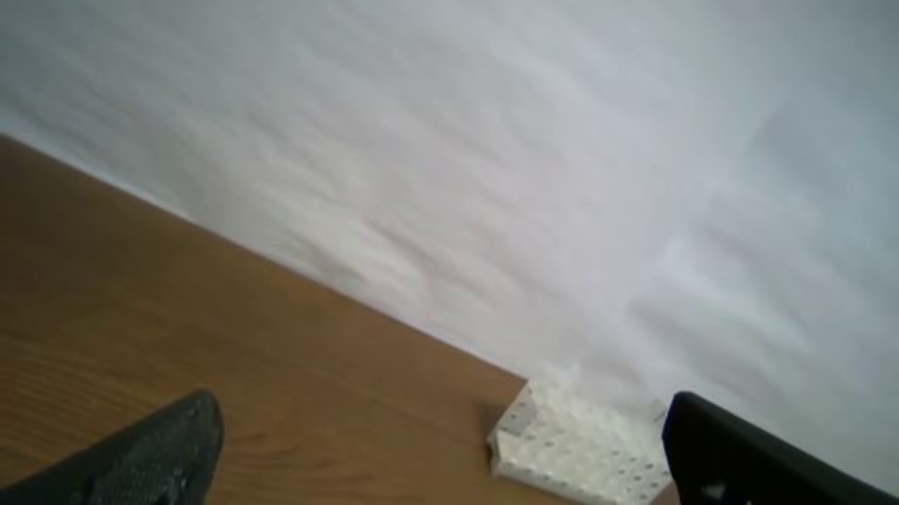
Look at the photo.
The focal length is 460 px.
**Question:** Move the end effector until it points at the rack at pixel (x=583, y=442) — how far in each direction, sideways and vertical?
**Answer:** I'd say 12.5 cm to the right and 29.1 cm down.

**Question:** How far is the rack at pixel (x=583, y=442) beyond where the jaws currently end, along the gripper axis?
**Answer:** 25.3 cm ahead.

